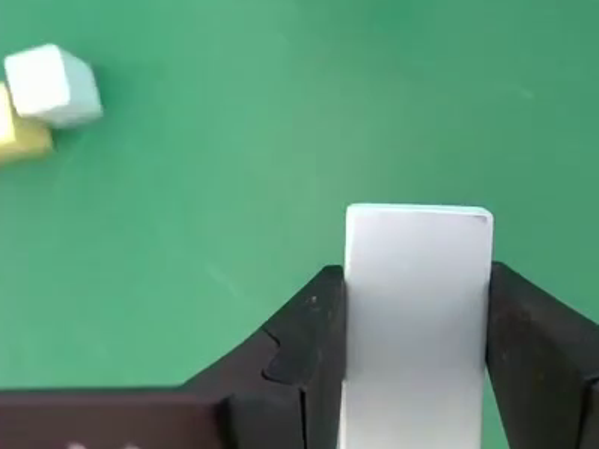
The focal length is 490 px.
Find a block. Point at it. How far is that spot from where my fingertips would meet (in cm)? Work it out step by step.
Where the fingertips would meet: pixel (413, 296), depth: about 11.0 cm
Block: pixel (53, 86), depth: about 24.0 cm
Ahead = object depth - fingertip depth = 24.0 - 11.0 = 13.0 cm
Right of the fingertips: about -16.7 cm
Down from the fingertips: about -8.2 cm
Straight-line distance = sqrt(ahead^2 + right^2 + down^2) = sqrt(13.0^2 + (-16.7)^2 + (-8.2)^2) = 22.7 cm
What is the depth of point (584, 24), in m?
0.26
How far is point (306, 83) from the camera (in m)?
0.27
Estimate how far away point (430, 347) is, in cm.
9.3
